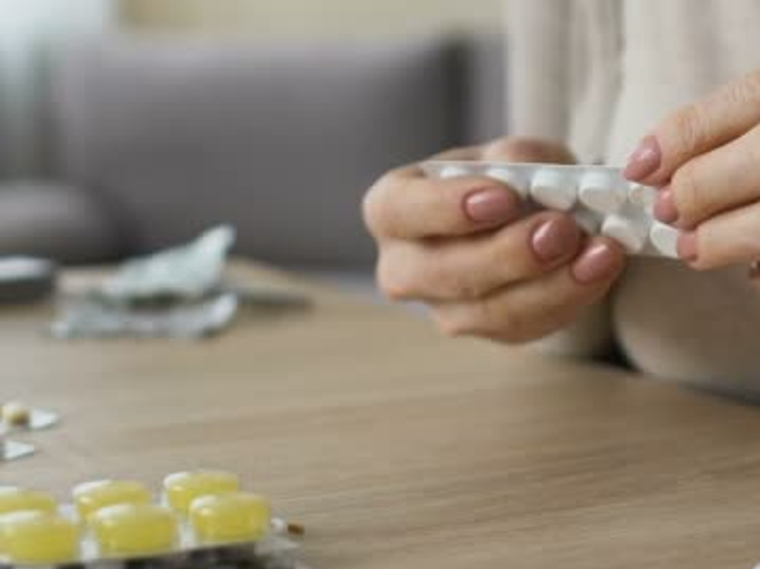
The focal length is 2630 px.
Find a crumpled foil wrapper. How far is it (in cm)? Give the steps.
Position in the image: (159, 295)
Endpoints: (51, 328), (223, 271)
Size in the image = √((223 − 51)² + (328 − 271)²) = 181 px
True size ≈ 8.7 cm
Depth = focal length × true size / size in the image = 2630 × 8.7 / 181 = 126.4 cm
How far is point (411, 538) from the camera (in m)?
0.816
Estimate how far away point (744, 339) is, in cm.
108.2
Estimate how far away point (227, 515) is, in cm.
75.6
